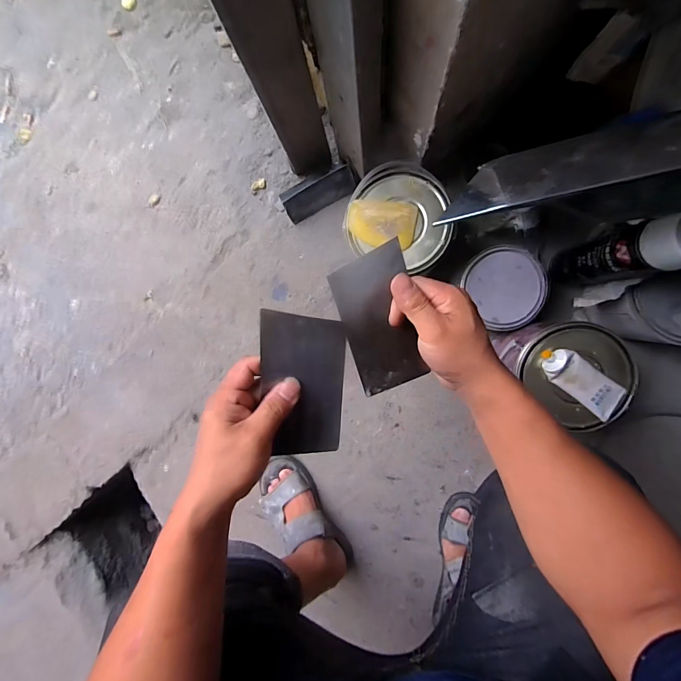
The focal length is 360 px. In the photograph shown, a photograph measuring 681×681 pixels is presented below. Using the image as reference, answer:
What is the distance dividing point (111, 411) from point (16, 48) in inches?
40.84

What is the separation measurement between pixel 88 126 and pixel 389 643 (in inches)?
54.01

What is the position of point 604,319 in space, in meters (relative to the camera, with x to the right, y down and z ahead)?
(0.435, -0.034, 0.597)

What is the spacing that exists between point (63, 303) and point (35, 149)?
1.562 ft

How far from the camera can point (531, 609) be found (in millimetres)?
349

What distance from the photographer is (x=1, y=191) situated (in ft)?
3.078

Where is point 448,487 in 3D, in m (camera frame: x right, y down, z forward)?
(0.209, 0.285, 0.699)

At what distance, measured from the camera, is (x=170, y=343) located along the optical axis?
744 millimetres

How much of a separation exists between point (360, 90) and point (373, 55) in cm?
3.8

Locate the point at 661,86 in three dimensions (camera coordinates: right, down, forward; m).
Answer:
(0.372, -0.295, 0.420)

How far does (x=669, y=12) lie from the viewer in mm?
343

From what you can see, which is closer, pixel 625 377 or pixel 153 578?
pixel 153 578

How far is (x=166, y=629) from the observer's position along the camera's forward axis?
0.842ft

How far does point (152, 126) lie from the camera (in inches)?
31.95

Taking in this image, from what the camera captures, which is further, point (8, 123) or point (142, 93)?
point (8, 123)

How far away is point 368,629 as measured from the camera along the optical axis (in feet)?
2.412

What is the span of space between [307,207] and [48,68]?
2.943 ft

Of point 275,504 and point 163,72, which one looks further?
point 163,72

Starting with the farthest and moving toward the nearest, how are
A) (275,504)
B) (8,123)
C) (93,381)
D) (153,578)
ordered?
(8,123) > (93,381) > (275,504) > (153,578)

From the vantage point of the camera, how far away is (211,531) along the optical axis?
0.904 feet

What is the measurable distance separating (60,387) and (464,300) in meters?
0.888

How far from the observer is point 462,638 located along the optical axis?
15.25 inches

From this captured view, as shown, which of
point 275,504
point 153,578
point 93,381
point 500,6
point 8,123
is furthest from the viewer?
point 8,123
